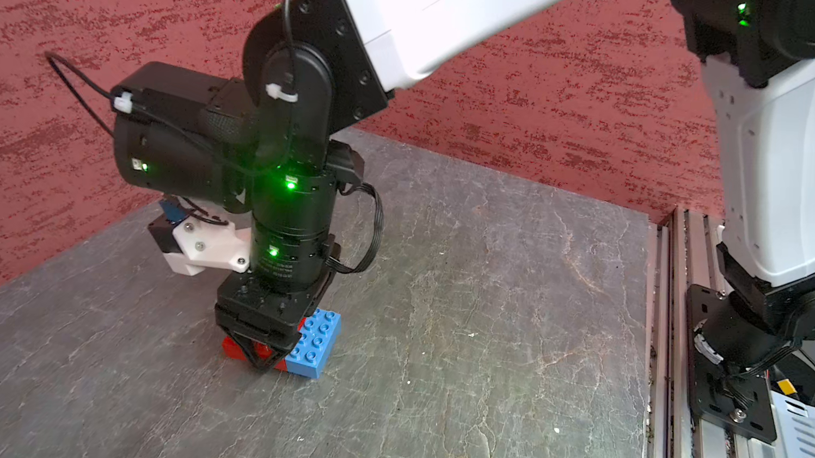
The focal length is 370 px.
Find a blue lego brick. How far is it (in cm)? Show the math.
Location: (304, 363)
Edge pixels: (299, 374), (326, 311)
Size in the image = sqrt((326 - 299)**2 + (374 - 311)**2) = 69 px
Actual size ~ 6.5 cm
Depth = focal length * actual size / size in the image = 370 * 6.5 / 69 = 34.9 cm
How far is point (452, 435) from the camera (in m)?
0.340
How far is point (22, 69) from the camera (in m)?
0.392
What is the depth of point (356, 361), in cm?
38.9
